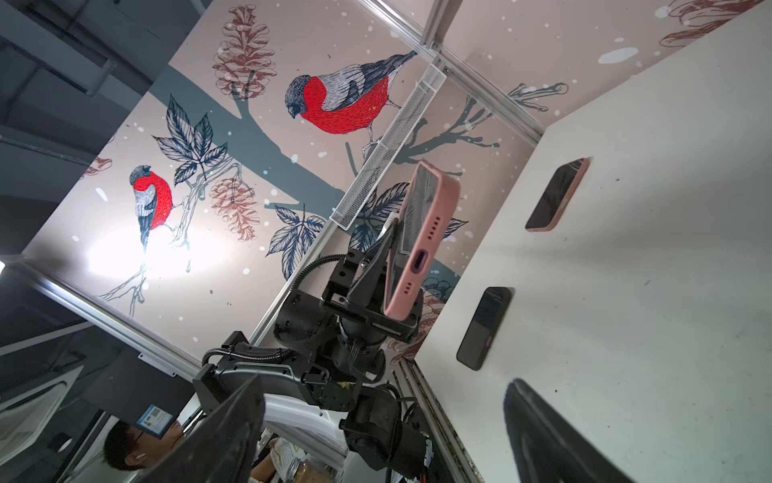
How much reach is still needed along the approach axis to get level with the pink case at (x=398, y=309)? Measure in millimeters.

43 mm

how far sideways is the pink case at (x=398, y=309) from the tool tip
Measure in millimeters.

right by 8 mm

